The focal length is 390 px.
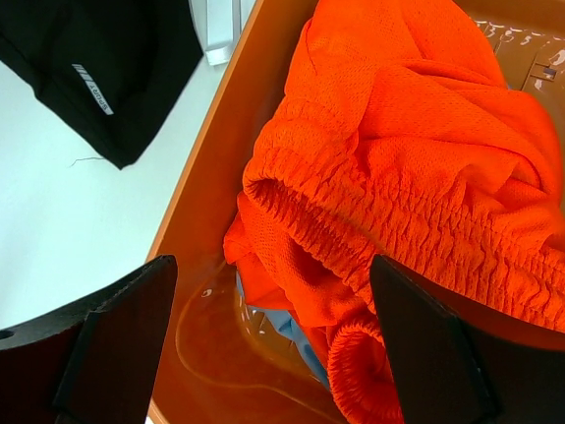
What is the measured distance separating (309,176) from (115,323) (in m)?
0.088

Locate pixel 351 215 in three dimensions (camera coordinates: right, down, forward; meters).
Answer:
(0.026, 0.002, 0.149)

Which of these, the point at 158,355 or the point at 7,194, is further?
the point at 7,194

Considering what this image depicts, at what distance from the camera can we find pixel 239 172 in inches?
10.82

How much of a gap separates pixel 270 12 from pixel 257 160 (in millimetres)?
125

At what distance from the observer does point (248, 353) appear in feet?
1.061

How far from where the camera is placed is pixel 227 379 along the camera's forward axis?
0.272m

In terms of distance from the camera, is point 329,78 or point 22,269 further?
point 22,269

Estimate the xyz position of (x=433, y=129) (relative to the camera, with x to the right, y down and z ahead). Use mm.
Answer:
(73, -40, 186)

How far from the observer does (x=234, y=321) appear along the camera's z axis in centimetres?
33.7

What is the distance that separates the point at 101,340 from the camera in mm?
88

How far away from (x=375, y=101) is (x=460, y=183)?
5.4 centimetres

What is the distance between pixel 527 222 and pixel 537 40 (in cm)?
23.3

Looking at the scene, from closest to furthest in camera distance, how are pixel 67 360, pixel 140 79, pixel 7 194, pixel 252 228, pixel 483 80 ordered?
pixel 67 360 < pixel 483 80 < pixel 252 228 < pixel 140 79 < pixel 7 194

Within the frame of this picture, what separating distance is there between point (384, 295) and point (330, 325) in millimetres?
113

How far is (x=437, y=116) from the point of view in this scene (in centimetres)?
18.4

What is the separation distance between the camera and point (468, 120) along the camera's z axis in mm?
185

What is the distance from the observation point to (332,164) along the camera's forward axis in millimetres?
161

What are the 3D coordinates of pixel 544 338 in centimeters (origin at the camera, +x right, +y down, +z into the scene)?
(4.8, 2.3, 7.0)

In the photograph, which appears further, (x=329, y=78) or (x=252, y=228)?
(x=252, y=228)

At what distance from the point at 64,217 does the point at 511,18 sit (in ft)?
1.585

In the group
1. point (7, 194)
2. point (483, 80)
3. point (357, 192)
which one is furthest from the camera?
point (7, 194)

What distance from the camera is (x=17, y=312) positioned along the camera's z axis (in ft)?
1.418
